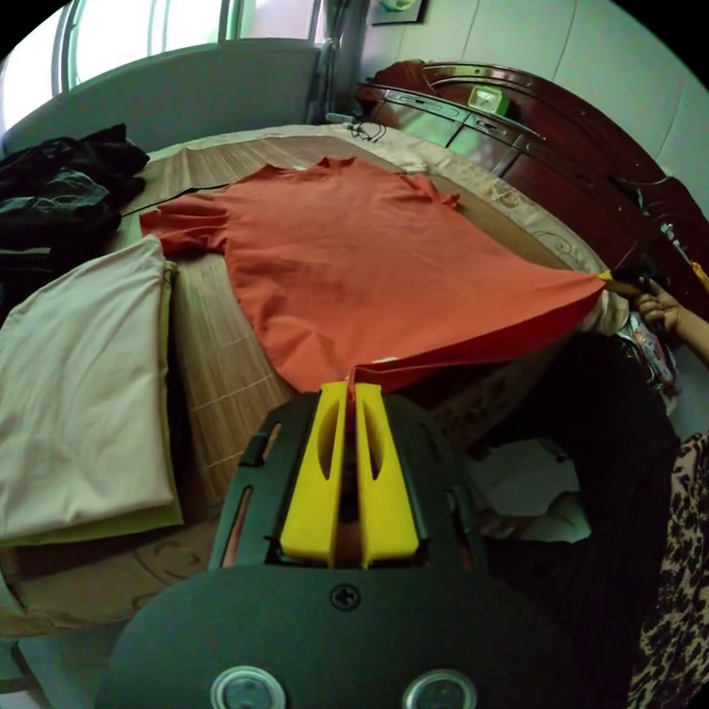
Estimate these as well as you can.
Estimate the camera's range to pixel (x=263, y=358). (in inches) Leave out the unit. 15.2
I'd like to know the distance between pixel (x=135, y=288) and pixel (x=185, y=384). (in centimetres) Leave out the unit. 18.1
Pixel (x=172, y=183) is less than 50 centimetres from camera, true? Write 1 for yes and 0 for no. 0
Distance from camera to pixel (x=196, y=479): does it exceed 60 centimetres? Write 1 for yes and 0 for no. 0
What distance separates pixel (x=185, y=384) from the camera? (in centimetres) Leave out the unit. 34.2
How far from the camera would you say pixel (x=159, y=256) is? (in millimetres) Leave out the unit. 387
